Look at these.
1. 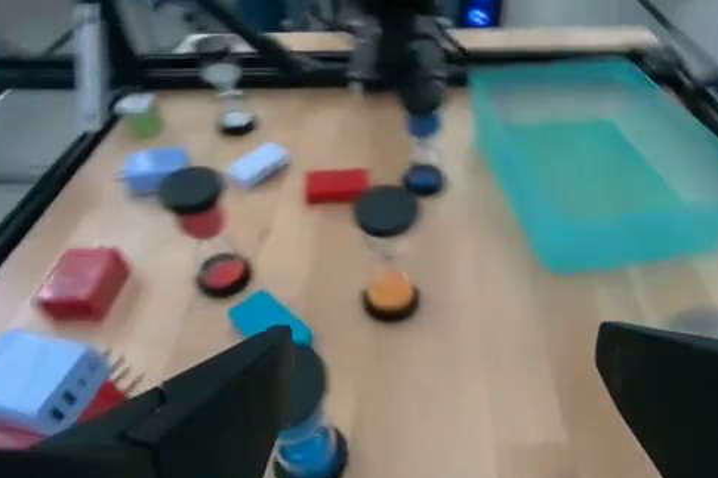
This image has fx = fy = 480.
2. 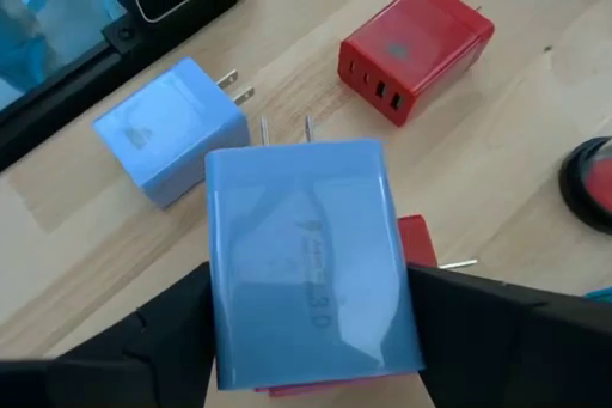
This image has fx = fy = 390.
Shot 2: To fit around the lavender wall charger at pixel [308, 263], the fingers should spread 42 mm.
